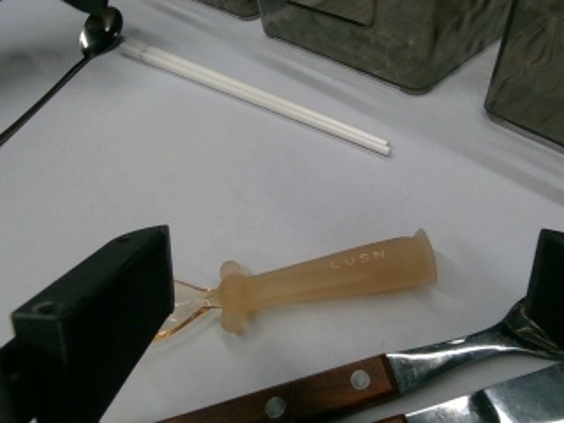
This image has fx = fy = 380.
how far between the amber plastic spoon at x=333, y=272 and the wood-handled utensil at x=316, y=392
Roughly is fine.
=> 40mm.
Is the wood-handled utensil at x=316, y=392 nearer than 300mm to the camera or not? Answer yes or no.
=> Yes.
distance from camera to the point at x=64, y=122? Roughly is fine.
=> 262mm.
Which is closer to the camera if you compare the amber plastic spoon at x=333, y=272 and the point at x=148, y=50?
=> The amber plastic spoon at x=333, y=272.
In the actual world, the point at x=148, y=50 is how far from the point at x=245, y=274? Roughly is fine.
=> 234mm.
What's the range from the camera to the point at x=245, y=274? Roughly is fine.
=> 158mm.
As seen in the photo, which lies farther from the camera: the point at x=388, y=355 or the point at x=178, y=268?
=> The point at x=178, y=268.
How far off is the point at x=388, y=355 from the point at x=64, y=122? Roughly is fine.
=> 250mm.
